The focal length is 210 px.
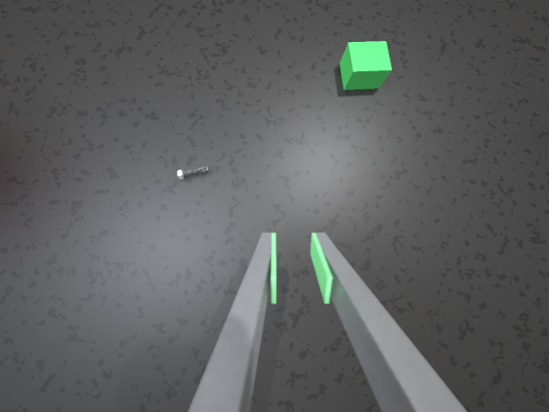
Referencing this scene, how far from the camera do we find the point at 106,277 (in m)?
0.144

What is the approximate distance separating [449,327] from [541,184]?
139 mm

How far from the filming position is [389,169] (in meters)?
0.168

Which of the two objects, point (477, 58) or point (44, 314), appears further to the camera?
point (477, 58)

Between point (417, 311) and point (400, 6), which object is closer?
point (417, 311)

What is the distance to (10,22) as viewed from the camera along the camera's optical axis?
0.574 feet

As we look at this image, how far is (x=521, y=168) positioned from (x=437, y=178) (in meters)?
0.074

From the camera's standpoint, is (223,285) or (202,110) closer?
(223,285)

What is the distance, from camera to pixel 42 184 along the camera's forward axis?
6.03 inches

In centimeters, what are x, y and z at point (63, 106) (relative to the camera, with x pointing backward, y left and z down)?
(-16.4, 16.2, -7.6)

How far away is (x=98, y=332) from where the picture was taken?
0.138 m

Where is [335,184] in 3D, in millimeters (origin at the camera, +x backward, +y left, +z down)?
(-163, -47, -17)

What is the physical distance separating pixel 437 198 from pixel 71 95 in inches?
11.66

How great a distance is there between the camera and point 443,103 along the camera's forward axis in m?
0.180

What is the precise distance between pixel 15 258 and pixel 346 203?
23.3 cm

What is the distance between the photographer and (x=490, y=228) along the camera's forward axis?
0.534 ft

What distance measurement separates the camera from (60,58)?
171 millimetres
